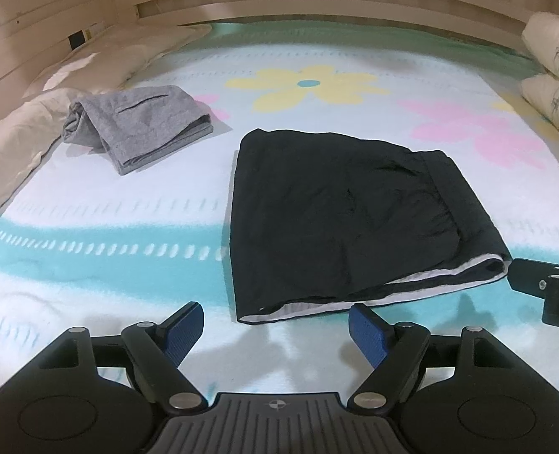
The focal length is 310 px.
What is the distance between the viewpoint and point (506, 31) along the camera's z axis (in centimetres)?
80.6

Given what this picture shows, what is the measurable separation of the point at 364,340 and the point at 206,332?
174 mm

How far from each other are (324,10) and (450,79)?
59.3cm

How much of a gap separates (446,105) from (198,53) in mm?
733

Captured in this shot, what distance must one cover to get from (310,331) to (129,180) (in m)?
0.346

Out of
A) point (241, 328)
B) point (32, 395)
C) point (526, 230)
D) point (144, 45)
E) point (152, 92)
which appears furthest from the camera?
point (144, 45)

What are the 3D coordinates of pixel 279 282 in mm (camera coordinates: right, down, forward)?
(0, 48, 268)

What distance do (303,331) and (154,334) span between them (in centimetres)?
17.4

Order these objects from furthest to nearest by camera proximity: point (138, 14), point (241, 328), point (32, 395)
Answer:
point (138, 14), point (241, 328), point (32, 395)

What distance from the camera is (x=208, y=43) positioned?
0.931 meters

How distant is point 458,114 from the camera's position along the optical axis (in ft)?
1.699

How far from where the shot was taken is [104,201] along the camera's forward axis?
401 millimetres

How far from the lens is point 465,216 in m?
0.308

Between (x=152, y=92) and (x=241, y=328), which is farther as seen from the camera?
(x=152, y=92)

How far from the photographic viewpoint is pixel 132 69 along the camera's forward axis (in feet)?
2.521

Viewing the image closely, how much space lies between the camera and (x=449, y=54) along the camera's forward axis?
2.631ft

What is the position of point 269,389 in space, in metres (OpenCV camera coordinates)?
(-0.008, 0.127, 0.220)

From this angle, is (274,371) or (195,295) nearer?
(274,371)

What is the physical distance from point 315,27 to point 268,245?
1.001 m

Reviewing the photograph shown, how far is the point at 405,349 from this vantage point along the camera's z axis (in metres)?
0.083

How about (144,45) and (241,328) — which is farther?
(144,45)

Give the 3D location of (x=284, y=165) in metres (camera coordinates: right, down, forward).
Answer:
(0.006, -0.073, 0.364)

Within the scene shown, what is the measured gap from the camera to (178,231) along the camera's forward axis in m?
0.350
